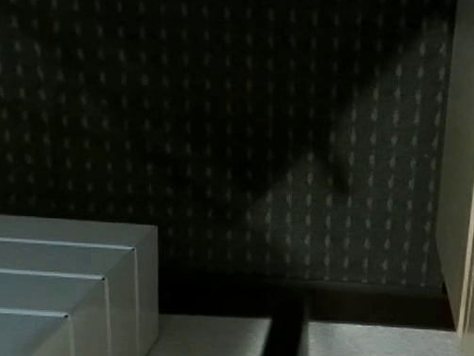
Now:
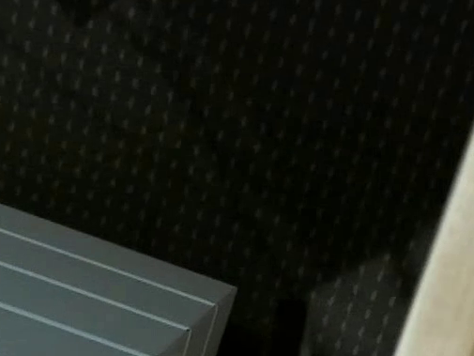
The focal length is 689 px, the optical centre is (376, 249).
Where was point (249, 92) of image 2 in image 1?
[117, 22]
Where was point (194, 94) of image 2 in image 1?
[61, 39]
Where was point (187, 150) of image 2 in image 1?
[74, 102]
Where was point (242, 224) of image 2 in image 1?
[155, 163]
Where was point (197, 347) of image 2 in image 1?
[125, 296]
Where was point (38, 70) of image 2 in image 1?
out of view
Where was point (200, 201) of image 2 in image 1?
[105, 152]
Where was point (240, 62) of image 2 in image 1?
out of view
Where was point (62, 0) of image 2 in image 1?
out of view
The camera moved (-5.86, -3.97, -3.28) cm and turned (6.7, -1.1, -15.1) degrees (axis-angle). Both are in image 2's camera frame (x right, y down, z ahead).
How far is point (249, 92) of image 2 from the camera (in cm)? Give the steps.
In image 1: (117, 22)
Lens distortion: small
With the camera's turn undone = (117, 22) rotated by (-6.7, 1.1, 15.1) degrees = (196, 54)
Parallax in x = 196 - 249 = -53 px
Pixels from centre = 196 - 376 = -180 px
Depth = (focal length * move right - pixels from centre * move ahead) / parallax = (689 * (-5.86) - (-180) * (-3.28)) / (-53) = (-4037.54 - 590.4) / (-53) = -4627.94 / (-53) = 87.3 cm
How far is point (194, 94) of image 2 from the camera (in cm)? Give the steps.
In image 1: (61, 39)
Lens distortion: small
With the camera's turn undone = (61, 39) rotated by (-6.7, 1.1, 15.1) degrees = (139, 56)
Parallax in x = 139 - 194 = -55 px
Pixels from centre = 139 - 376 = -237 px
Depth = (focal length * move right - pixels from centre * move ahead) / parallax = (689 * (-5.86) - (-237) * (-3.28)) / (-55) = (-4037.54 - 777.36) / (-55) = -4814.9 / (-55) = 87.5 cm
